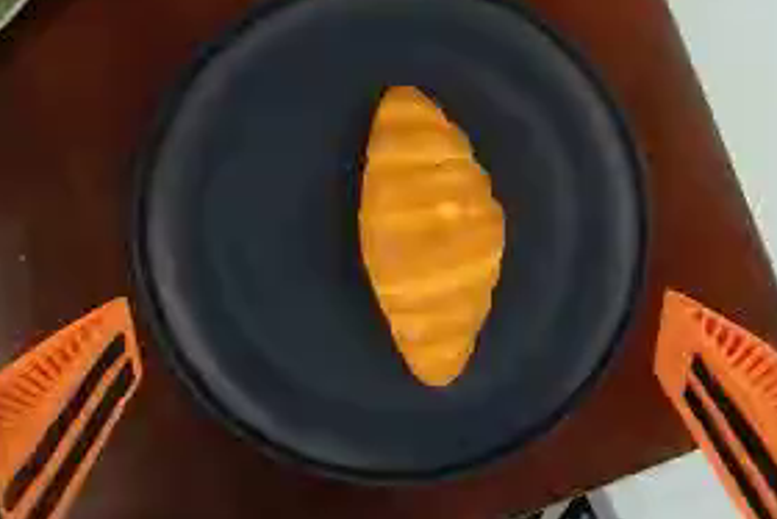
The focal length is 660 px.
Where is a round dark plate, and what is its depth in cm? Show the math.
Location: (240, 320)
Opposite edges: (155, 144), (632, 311)
Span in the image = √((632 - 155)² + (311 - 144)²) = 505 px
True span ≈ 25.6 cm
Depth = focal length · true span / span in the image = 660 · 25.6 / 505 = 33.5 cm
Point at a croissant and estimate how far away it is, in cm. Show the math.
Location: (431, 234)
Opposite edges: (431, 101), (431, 384)
Span in the image = 384 - 101 = 283 px
True span ≈ 13.7 cm
Depth = focal length · true span / span in the image = 660 · 13.7 / 283 = 32.0 cm
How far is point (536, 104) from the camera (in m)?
0.337
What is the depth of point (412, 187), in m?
0.304
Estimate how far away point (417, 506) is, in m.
0.356
